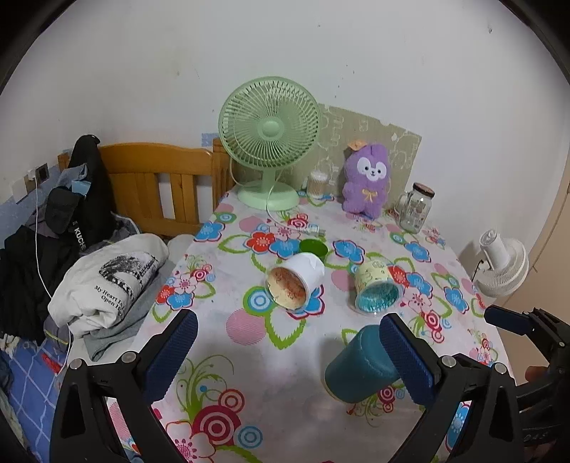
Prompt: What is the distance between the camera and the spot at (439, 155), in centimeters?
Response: 56.6 centimeters.

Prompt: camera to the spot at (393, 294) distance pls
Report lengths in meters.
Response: 0.325 meters.

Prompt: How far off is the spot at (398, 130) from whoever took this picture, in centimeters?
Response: 54.3 centimeters.

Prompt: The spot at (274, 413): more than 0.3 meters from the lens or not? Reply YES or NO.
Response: NO.

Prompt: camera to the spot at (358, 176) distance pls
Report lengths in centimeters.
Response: 56.8 centimeters.

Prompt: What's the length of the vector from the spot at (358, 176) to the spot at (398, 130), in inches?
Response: 8.7 inches.

